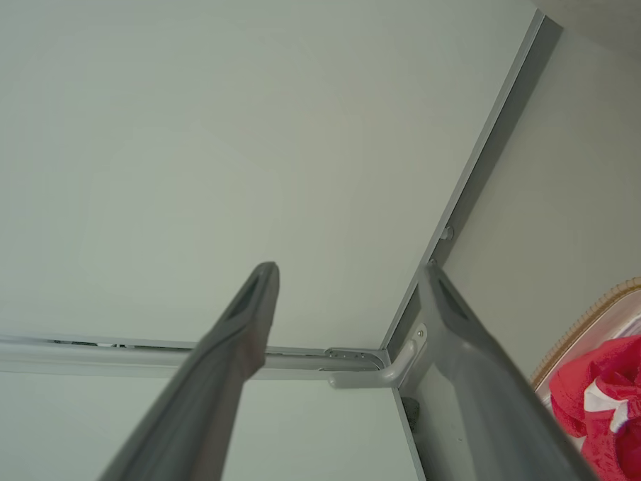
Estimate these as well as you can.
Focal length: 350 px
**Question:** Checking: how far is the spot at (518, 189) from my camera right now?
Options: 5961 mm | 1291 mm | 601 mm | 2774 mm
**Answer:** 601 mm

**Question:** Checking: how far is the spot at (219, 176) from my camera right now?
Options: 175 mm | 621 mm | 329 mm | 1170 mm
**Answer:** 621 mm

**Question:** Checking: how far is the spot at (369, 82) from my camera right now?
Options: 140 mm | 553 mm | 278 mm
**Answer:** 553 mm

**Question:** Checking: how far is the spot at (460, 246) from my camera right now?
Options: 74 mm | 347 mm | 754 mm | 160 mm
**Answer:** 754 mm

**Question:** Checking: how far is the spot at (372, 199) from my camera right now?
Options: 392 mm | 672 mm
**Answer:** 672 mm

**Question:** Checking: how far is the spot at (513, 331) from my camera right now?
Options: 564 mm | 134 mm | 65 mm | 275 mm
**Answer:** 564 mm

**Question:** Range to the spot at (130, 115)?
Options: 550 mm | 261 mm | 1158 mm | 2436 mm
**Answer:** 550 mm

